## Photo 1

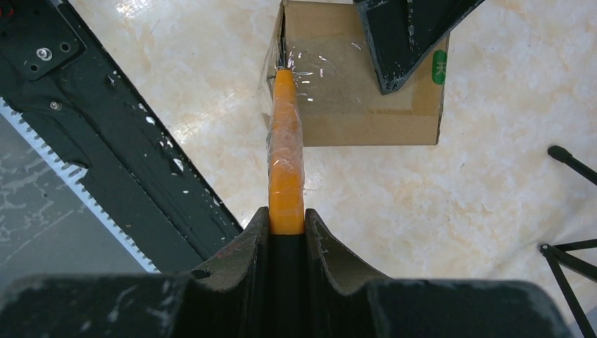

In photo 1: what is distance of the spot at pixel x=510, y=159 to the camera around 44.2 cm
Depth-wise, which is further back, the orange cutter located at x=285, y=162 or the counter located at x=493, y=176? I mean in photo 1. the counter
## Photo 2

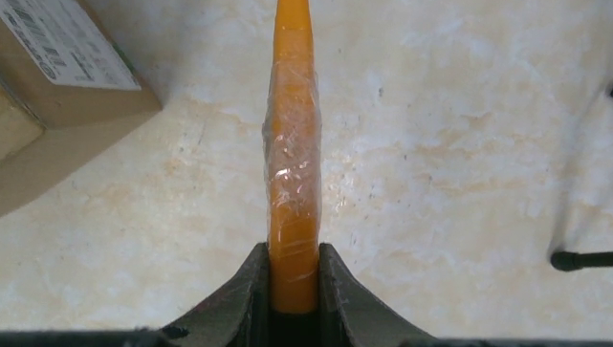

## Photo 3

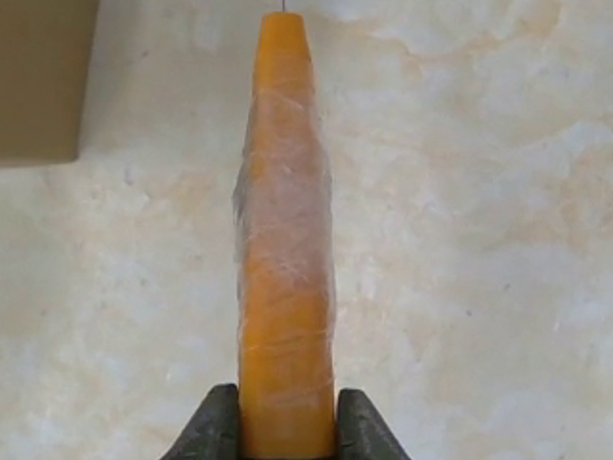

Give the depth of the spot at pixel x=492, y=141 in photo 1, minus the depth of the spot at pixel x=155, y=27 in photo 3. 7.1 cm
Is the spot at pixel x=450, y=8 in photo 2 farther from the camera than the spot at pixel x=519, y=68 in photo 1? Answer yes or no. no
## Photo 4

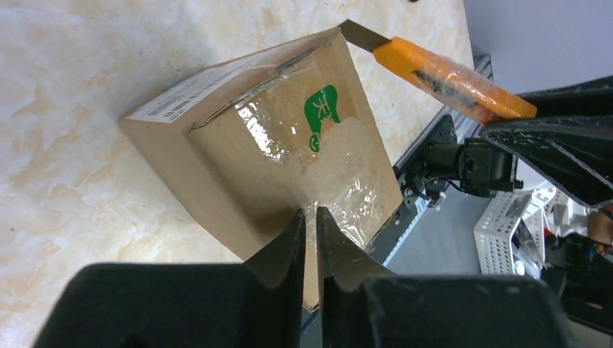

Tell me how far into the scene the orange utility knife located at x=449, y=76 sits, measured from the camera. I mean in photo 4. around 18.9 cm
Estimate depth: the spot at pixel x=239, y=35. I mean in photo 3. around 35.3 cm
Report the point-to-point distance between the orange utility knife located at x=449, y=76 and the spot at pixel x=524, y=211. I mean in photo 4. around 68.1 cm
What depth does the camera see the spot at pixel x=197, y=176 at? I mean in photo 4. around 15.5 cm
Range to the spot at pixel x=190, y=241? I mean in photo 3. around 36.5 cm
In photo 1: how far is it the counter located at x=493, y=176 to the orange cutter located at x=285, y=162 around 42.3 cm
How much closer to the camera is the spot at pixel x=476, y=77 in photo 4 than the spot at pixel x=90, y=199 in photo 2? 12.0 cm
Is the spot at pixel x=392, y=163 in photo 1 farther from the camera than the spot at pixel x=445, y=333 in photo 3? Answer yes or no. yes
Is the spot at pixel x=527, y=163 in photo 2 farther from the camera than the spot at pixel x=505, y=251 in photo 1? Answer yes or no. no
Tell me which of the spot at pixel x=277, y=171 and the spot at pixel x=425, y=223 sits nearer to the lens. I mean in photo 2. the spot at pixel x=277, y=171
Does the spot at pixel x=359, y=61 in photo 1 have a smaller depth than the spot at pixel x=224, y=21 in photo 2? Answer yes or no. yes
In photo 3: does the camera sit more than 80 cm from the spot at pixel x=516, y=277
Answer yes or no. no
